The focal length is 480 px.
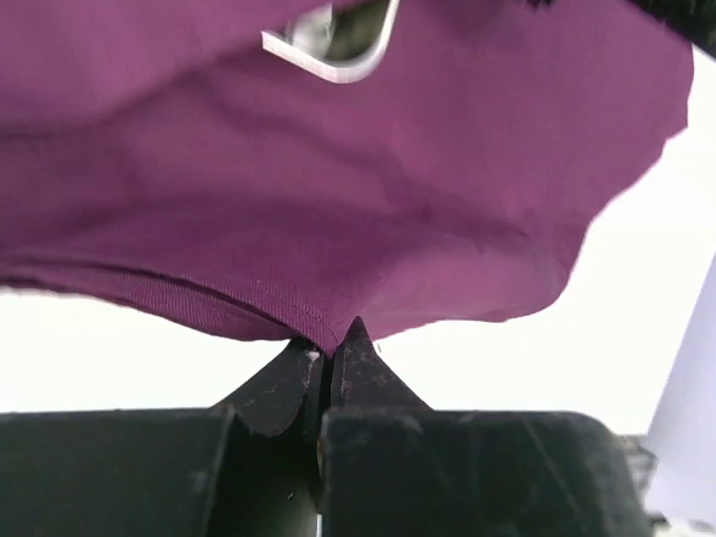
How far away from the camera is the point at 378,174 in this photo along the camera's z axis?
0.287m

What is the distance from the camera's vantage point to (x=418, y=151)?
1.003 feet

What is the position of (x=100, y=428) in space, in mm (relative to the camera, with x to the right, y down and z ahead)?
(-18, 11, 33)

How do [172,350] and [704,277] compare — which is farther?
[704,277]

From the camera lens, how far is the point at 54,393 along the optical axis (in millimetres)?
225

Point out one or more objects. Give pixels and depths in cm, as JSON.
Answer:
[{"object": "pack", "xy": [327, 180], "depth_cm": 26.5}, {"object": "shiny steel tray", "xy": [327, 69], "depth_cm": 22.1}]

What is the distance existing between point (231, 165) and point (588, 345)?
1.420ft

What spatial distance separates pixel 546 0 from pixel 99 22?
21.1 centimetres

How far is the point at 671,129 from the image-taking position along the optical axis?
1.543 ft

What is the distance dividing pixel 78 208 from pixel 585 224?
0.402 meters

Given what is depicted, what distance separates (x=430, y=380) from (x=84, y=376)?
24.3 centimetres

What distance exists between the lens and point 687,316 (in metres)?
0.637

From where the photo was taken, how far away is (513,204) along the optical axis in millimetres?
369

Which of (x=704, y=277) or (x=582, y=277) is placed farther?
(x=704, y=277)

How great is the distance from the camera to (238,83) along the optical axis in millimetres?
227

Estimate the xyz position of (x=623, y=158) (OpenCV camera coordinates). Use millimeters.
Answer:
(245, -102, 438)

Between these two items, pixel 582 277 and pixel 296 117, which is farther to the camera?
pixel 582 277

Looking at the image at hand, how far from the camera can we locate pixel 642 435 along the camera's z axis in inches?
25.69
